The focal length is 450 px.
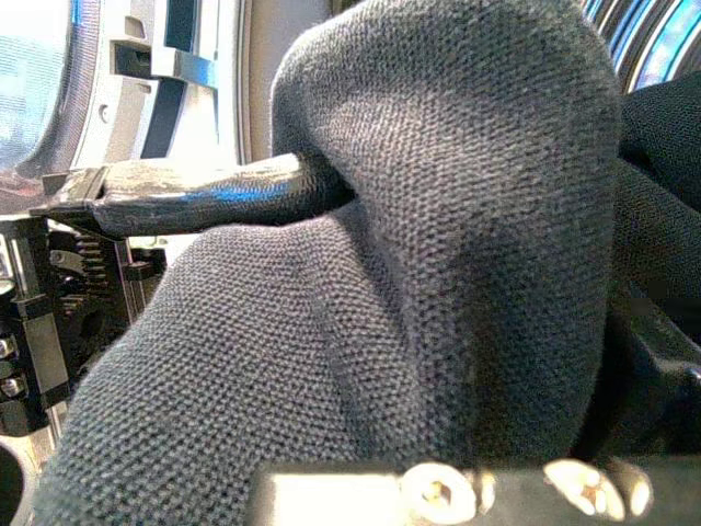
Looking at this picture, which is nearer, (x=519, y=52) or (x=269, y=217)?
(x=519, y=52)

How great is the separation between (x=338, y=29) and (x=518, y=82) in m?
0.03

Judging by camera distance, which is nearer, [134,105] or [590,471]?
[590,471]

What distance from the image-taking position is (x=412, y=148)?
5.5 centimetres

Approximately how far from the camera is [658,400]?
58 millimetres

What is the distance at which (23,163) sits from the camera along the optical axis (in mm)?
271

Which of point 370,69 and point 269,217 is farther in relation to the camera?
point 269,217

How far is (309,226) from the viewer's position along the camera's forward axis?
0.07m

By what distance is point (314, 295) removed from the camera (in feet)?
0.20

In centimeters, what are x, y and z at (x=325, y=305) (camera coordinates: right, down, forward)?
(-0.3, 0.6, 6.1)

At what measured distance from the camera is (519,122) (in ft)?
0.17

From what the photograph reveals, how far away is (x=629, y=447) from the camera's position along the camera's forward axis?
6.2cm

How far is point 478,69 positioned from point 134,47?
0.826ft

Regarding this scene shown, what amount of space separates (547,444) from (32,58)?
0.31 metres

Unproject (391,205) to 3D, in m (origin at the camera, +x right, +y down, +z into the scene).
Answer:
(0.005, -0.006, 0.054)

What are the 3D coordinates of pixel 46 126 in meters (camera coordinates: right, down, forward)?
(-0.181, -0.079, 0.265)

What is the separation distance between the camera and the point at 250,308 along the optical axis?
62 millimetres

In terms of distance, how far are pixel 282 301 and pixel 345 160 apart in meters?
0.02

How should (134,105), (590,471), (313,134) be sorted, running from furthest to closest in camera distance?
(134,105) → (313,134) → (590,471)

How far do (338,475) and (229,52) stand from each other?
0.25 metres

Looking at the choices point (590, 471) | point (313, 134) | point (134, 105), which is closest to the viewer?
point (590, 471)

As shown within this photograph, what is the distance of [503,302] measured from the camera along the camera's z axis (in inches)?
2.14

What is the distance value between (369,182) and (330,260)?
0.042ft
